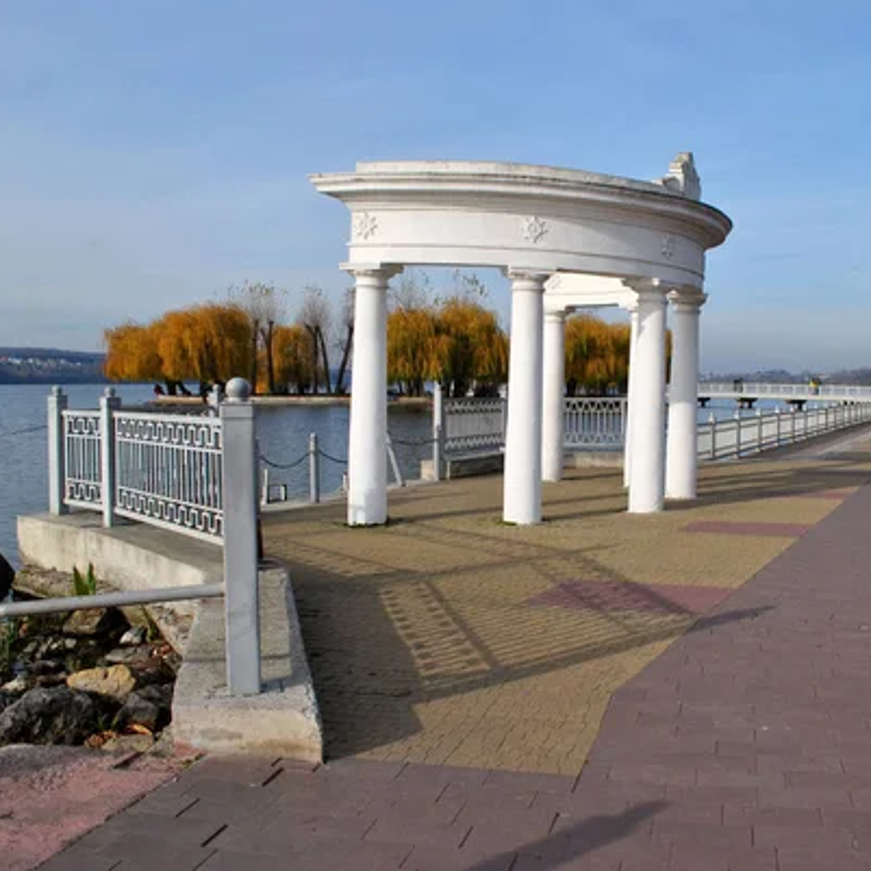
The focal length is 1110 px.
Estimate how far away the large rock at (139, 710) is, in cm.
704.1
